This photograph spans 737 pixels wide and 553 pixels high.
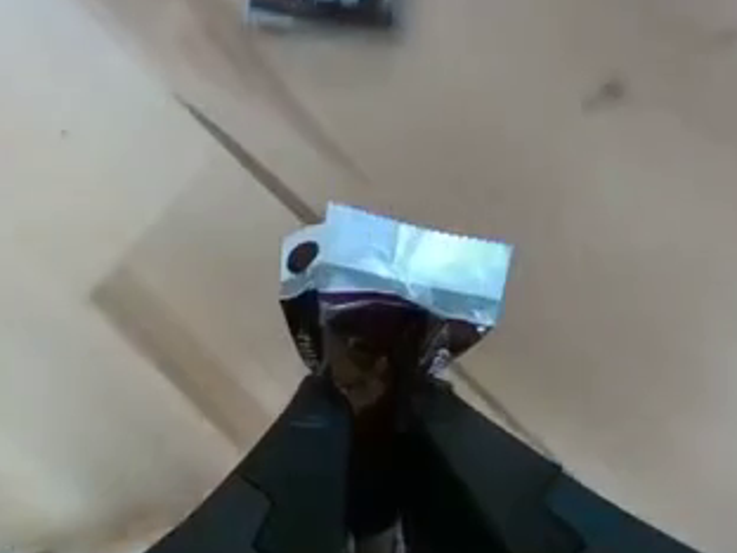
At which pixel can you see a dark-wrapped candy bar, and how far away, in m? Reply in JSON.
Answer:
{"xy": [393, 277], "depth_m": 0.102}

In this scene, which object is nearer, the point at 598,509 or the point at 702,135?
the point at 598,509

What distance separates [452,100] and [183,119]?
0.178 feet

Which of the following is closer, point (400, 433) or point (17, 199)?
point (400, 433)

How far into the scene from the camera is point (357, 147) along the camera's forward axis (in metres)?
0.15

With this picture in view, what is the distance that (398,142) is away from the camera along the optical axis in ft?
0.50

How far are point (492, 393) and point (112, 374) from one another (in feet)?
0.26

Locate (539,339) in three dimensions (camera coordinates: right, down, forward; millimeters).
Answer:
(33, 12, 155)

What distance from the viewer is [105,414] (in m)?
0.16

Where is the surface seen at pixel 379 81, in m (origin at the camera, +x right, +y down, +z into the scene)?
(0.002, -0.038, 0.152)

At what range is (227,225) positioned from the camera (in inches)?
6.16

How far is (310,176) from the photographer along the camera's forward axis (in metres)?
0.15

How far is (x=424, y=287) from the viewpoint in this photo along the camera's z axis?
10.3cm

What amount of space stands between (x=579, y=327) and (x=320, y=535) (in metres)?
0.10

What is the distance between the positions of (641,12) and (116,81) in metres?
0.10

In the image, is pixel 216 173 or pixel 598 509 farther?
pixel 216 173

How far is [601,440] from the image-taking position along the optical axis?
15.5cm

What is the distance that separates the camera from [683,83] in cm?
14.9
